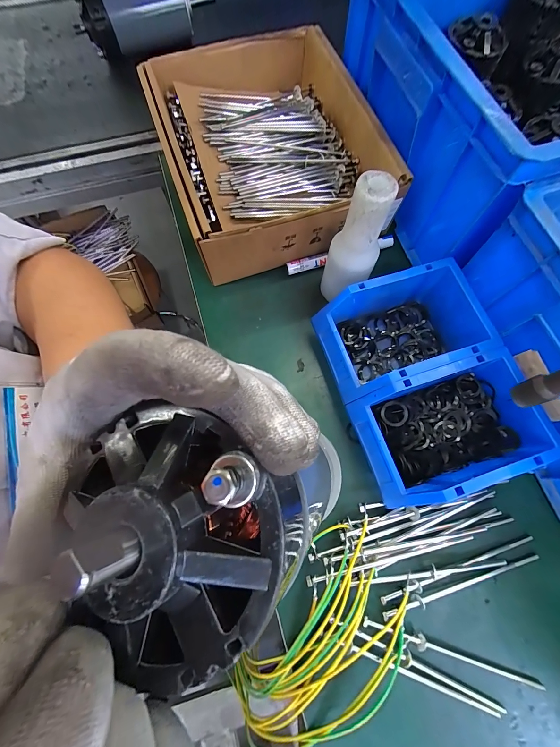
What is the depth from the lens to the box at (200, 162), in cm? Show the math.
Edges: (245, 37), (318, 255)
Physical size across the view ≈ 30.0 cm
Size in the image = sqrt((318 - 245)^2 + (255 - 37)^2) = 230 px
Focal length ≈ 300 px
Distance from the camera = focal length * physical size / size in the image = 300 * 30.0 / 230 = 39.1 cm
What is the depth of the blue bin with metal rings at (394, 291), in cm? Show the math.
Edges: (324, 355), (475, 295)
Physical size across the view ≈ 17.6 cm
Size in the image = sqrt((475 - 324)^2 + (355 - 295)^2) = 162 px
Distance from the camera = focal length * physical size / size in the image = 300 * 17.6 / 162 = 32.6 cm
